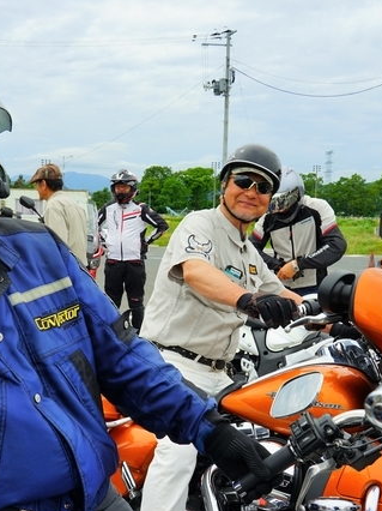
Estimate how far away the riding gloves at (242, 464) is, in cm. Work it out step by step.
Opposite edges: (211, 429), (271, 488)
Real size ≈ 16.2 cm
Apparent size = √((271 - 211)² + (488 - 429)²) = 84 px
Focal length ≈ 640 px
Distance from the camera = focal length · real size / apparent size = 640 · 16.2 / 84 = 123.4 cm
